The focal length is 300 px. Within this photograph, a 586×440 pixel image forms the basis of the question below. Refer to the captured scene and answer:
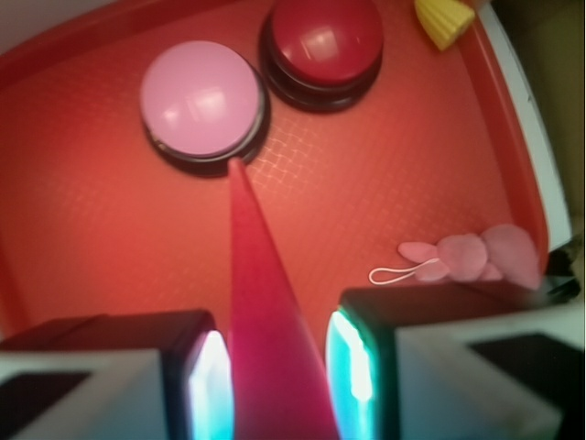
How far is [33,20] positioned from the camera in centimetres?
18.6

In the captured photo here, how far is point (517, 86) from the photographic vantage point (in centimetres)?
23.2

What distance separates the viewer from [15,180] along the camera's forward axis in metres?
0.198

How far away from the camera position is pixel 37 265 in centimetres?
19.9

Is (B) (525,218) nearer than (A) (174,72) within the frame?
No

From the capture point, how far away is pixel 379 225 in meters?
0.216

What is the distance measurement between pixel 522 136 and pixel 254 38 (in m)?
0.210

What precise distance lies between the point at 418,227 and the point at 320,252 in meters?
0.075

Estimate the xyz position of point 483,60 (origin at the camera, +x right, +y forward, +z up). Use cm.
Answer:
(15.5, 21.2, 12.4)

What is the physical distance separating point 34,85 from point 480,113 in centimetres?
33.1

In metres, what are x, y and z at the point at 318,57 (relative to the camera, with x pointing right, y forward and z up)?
(0.024, 0.179, 0.101)

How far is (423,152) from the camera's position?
218 millimetres

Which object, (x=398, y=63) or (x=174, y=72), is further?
(x=398, y=63)

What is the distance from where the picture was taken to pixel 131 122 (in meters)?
0.203

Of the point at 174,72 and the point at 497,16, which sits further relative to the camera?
the point at 497,16

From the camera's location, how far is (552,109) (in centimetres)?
22.9

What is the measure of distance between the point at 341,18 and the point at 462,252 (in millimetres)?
167
